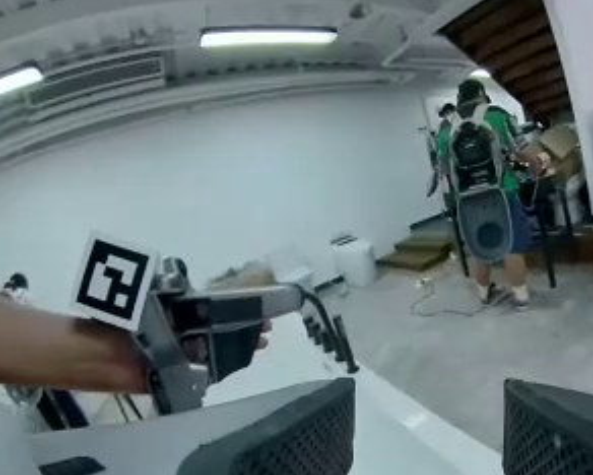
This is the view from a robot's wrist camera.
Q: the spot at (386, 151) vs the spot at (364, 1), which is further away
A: The spot at (386, 151).
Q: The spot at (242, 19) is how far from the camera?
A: About 263 centimetres.
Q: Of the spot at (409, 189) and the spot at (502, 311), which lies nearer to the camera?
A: The spot at (502, 311).
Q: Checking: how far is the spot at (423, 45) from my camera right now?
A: About 331 centimetres.
